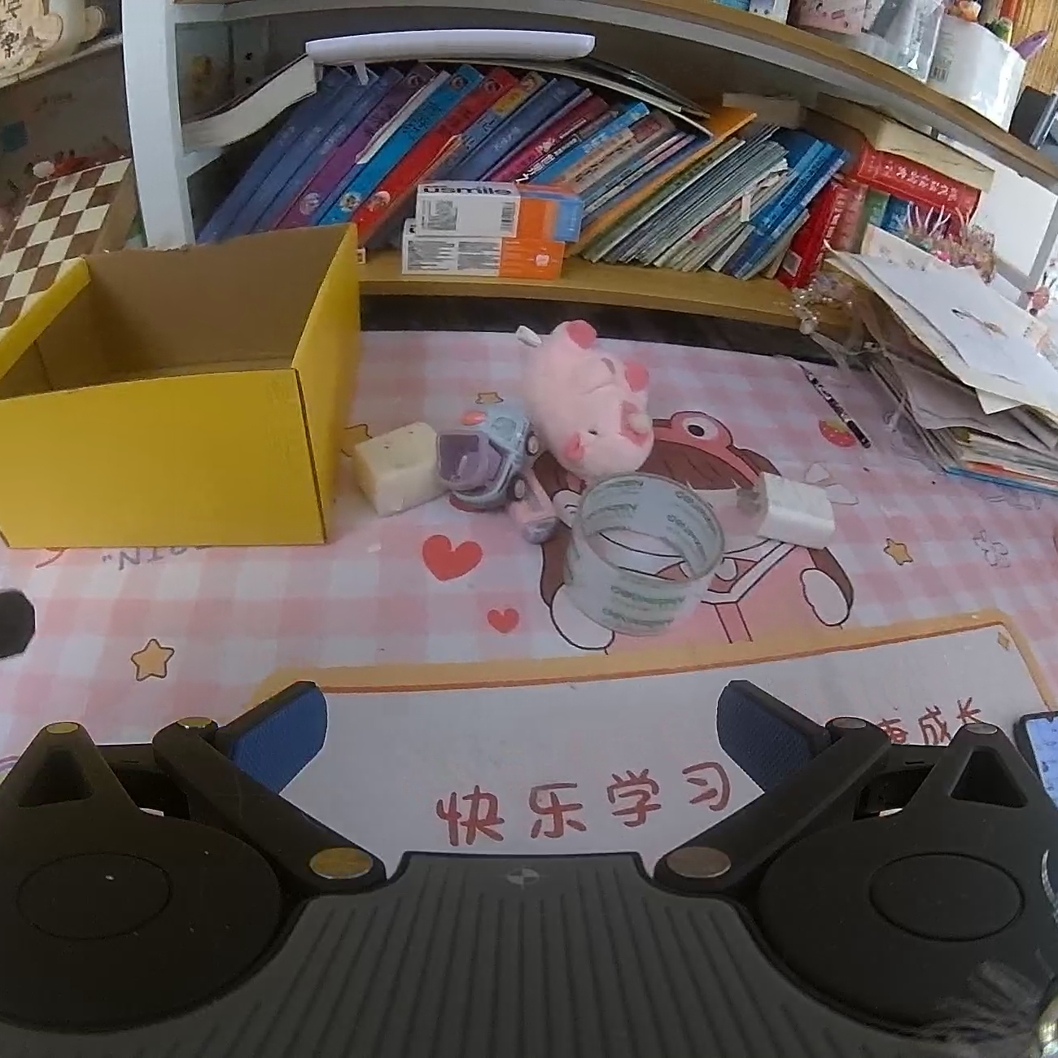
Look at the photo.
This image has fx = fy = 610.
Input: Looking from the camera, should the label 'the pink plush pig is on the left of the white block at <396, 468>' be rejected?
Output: yes
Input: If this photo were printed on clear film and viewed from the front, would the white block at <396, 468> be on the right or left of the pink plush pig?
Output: left
